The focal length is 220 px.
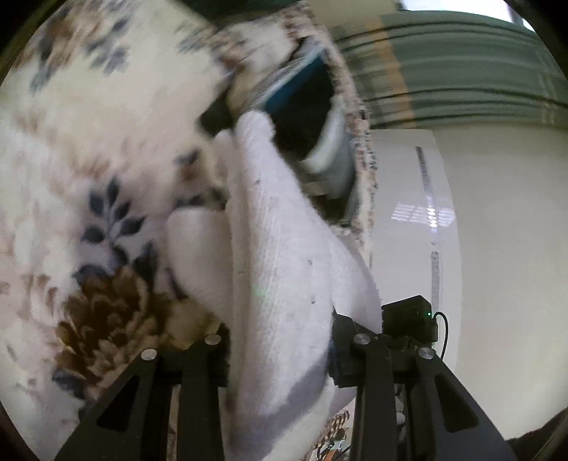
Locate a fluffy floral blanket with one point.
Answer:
(89,170)

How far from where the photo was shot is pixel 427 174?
3.530 feet

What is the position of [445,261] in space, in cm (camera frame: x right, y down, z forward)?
(78.8, 10.5, 84.8)

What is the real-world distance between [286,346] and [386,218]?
113.3cm

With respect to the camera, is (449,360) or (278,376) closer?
(278,376)

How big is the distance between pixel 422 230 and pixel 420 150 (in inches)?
24.54

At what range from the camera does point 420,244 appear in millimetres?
935

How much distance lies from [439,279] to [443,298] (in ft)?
0.31

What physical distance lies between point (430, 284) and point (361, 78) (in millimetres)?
1193

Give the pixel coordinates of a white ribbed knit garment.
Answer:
(280, 270)

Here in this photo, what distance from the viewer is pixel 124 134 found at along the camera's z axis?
114 millimetres

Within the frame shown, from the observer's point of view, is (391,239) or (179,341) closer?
(179,341)

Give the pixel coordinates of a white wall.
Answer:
(497, 248)

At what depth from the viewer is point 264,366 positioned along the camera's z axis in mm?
69

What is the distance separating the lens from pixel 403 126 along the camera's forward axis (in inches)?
45.46

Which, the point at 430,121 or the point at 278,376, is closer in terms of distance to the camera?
the point at 278,376

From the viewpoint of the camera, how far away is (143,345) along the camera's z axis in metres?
0.12

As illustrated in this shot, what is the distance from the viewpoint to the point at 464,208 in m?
0.90

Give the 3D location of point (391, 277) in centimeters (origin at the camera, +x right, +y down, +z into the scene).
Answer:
(50.2, 17.7, 92.8)

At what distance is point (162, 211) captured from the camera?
14.7cm
